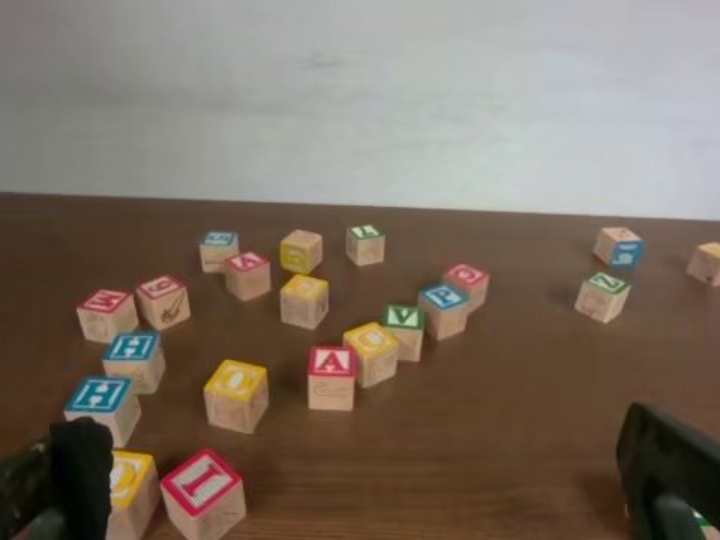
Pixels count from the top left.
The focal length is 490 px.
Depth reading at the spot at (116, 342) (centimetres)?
32.5 cm.
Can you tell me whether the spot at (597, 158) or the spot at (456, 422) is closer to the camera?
The spot at (456, 422).
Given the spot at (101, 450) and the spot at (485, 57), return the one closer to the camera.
The spot at (101, 450).
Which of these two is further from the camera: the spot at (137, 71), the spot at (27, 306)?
The spot at (137, 71).
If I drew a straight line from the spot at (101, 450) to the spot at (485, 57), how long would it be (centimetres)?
55.2 cm.
